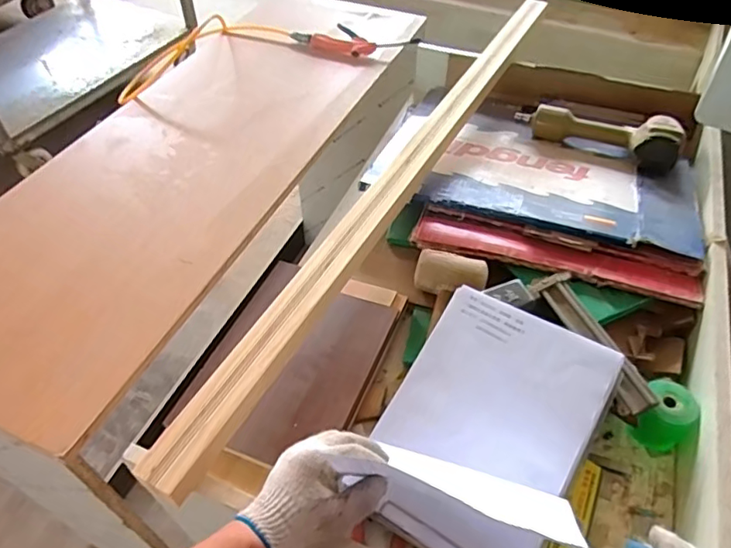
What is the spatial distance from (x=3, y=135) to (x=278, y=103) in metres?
1.457

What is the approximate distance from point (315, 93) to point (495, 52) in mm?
354

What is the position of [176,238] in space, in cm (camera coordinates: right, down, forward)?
(-27.3, -5.2, 78.4)

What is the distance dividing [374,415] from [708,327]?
0.443 metres

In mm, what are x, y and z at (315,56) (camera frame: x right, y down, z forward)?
(-105, -456, 1134)

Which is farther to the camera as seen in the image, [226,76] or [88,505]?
[88,505]

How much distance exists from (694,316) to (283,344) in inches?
21.68

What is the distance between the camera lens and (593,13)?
4.120 ft

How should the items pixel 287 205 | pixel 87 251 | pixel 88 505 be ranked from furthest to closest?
pixel 287 205 → pixel 88 505 → pixel 87 251

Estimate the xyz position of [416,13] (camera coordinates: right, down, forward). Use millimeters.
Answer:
(124, -636, 1319)

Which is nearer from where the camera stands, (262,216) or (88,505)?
(262,216)

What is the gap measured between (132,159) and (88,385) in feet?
1.416

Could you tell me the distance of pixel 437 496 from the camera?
23.26 inches

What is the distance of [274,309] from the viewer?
0.648 metres

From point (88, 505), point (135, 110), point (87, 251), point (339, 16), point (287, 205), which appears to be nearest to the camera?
point (87, 251)

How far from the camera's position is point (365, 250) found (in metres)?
0.729

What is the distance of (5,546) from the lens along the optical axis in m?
1.306

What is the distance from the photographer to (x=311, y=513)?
46.7 cm

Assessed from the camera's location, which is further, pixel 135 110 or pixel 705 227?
pixel 135 110

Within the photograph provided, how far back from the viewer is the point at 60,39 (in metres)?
2.404

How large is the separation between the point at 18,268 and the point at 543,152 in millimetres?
876

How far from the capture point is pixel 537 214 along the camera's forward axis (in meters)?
0.807

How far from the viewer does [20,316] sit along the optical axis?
692 millimetres
